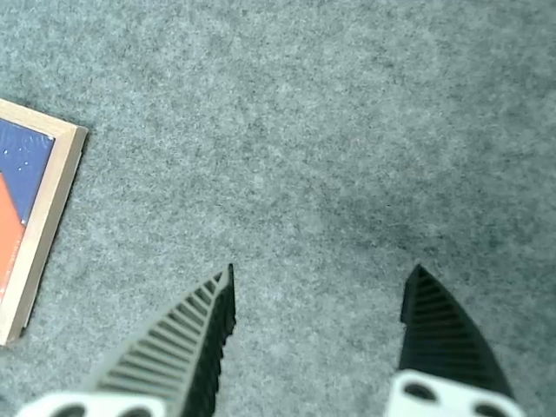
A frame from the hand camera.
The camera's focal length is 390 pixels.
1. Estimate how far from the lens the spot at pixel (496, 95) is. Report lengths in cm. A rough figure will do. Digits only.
16
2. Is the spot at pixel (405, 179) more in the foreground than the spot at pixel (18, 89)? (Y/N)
Y.
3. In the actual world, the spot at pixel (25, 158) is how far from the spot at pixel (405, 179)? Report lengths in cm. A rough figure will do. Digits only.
17
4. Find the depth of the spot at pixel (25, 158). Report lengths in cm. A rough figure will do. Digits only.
19
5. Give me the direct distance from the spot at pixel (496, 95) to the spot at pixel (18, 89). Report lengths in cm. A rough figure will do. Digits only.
22
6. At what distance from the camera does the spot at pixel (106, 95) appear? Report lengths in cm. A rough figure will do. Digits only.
19
